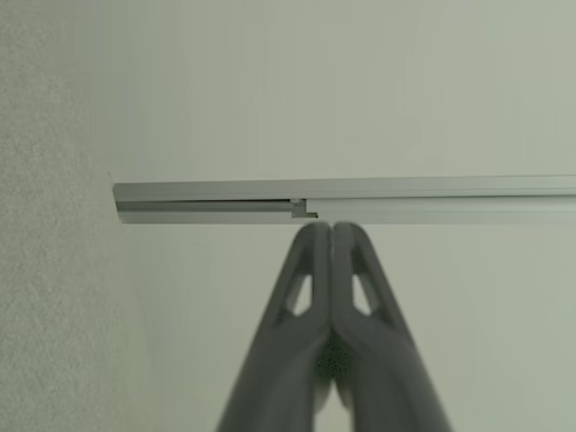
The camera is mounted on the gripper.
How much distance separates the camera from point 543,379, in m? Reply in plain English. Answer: In camera coordinates, point 543,379 has a depth of 0.851 m.
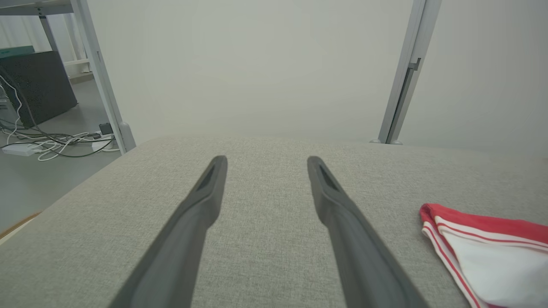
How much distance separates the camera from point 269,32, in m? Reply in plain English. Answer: In camera coordinates, point 269,32 has a depth of 0.621 m.
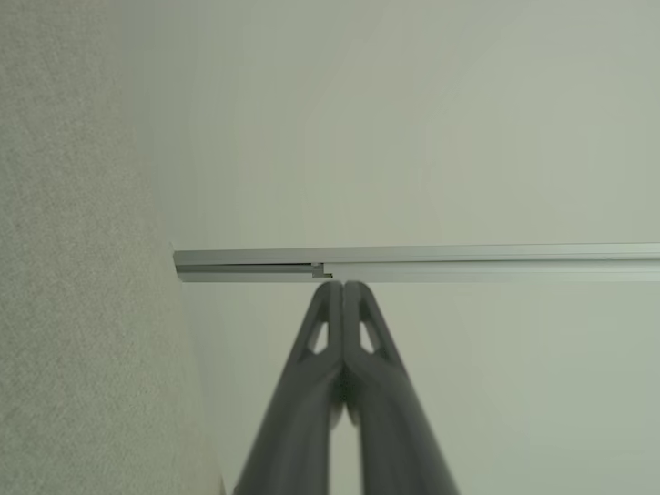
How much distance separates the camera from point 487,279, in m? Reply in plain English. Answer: In camera coordinates, point 487,279 has a depth of 0.749 m.
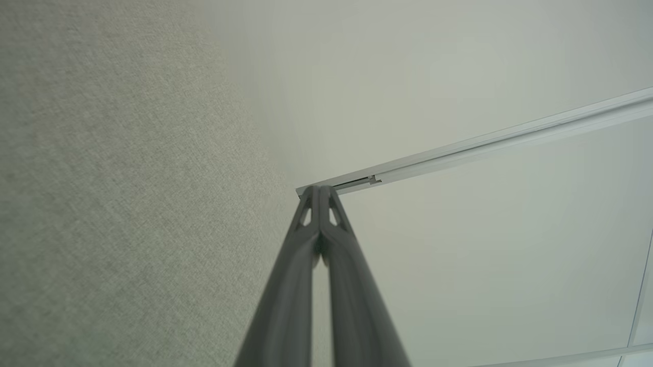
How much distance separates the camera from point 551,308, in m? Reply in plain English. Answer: In camera coordinates, point 551,308 has a depth of 0.787 m.
